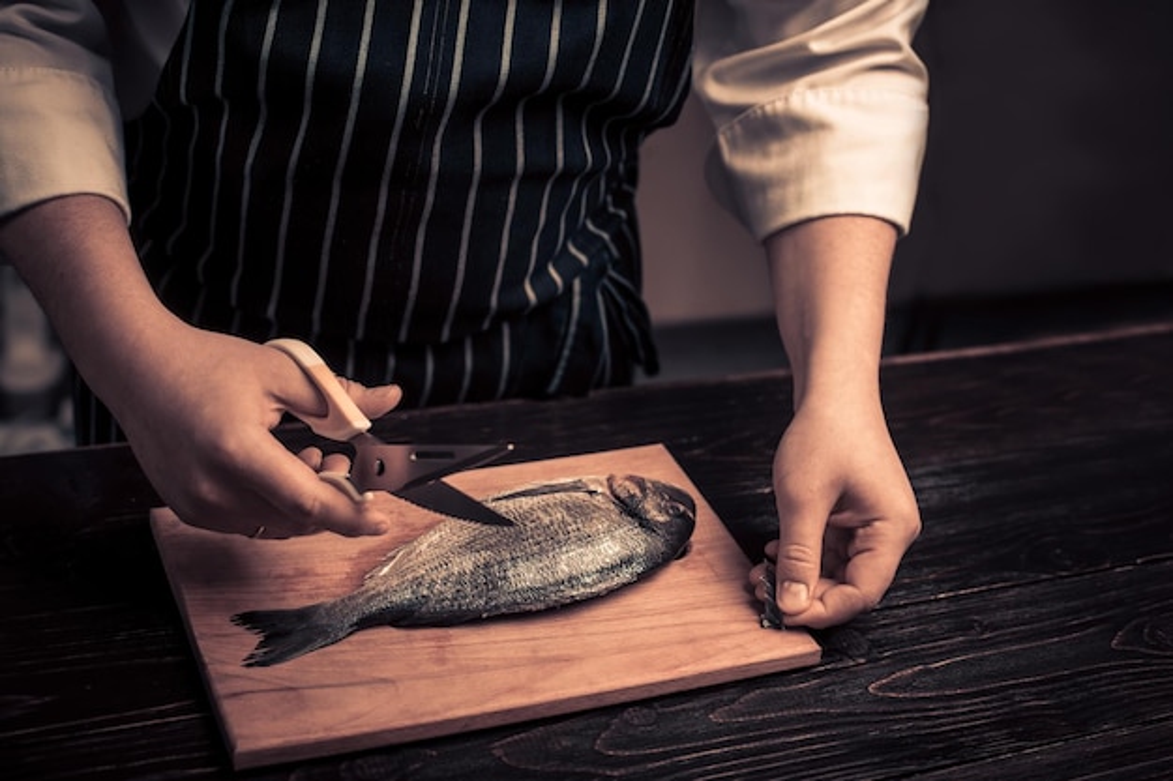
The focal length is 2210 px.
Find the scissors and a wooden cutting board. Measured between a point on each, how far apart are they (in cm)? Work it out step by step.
Scissors: pixel (390, 457), depth ~ 123.3 cm
Wooden cutting board: pixel (473, 654), depth ~ 122.3 cm
Offset across the image ~ 11.8 cm
Depth offset = 123.3 - 122.3 = 1.0 cm
Total distance = sqrt(offset across the image**2 + depth offset**2) = sqrt(11.8**2 + 1.0**2) = 11.8 cm
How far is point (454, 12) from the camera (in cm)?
137.0
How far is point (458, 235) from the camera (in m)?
1.460
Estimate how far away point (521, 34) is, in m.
1.390
